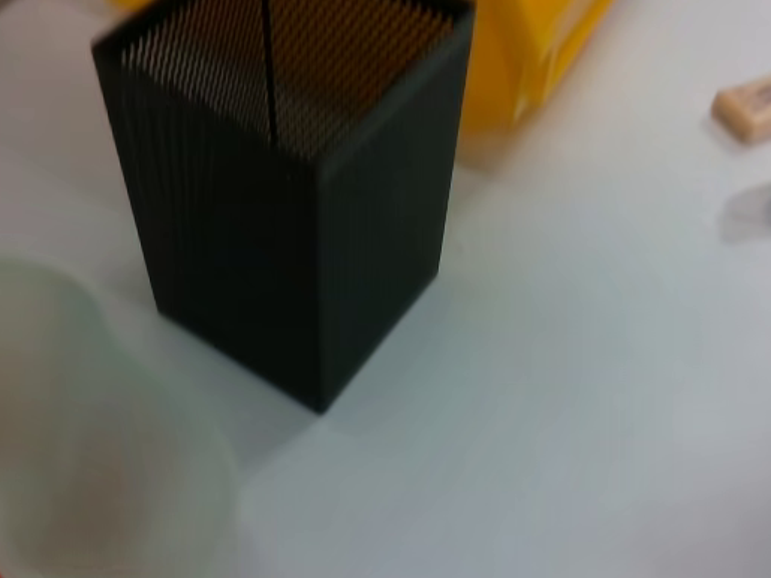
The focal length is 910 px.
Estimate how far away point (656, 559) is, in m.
0.260
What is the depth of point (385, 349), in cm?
30.5
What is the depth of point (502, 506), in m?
0.270
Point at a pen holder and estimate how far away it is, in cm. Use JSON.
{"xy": [310, 216], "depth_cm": 21.7}
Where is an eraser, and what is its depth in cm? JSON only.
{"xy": [756, 108], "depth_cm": 35.1}
